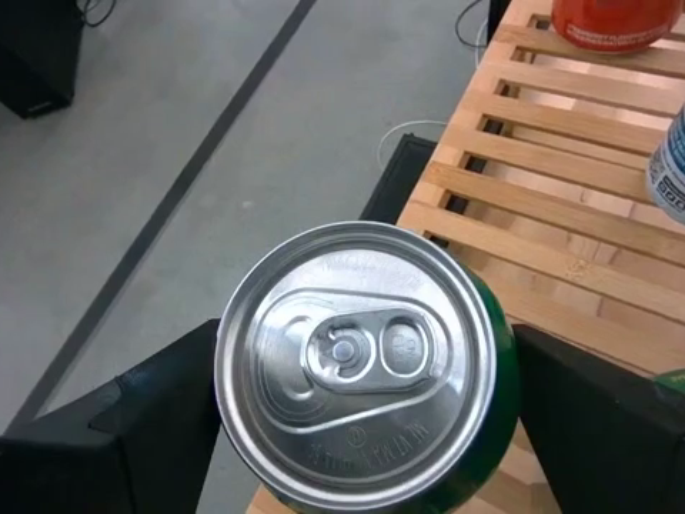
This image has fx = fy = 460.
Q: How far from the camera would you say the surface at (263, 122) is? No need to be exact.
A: About 167 centimetres.
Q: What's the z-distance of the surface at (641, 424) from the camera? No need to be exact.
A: Its depth is about 7 centimetres.
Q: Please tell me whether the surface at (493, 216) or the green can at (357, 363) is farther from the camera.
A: The surface at (493, 216) is further.
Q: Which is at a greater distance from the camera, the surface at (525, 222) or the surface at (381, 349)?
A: The surface at (525, 222) is the farther one.
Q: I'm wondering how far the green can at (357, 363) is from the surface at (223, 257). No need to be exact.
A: I'd say 144 centimetres.
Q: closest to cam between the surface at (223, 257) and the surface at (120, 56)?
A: the surface at (223, 257)
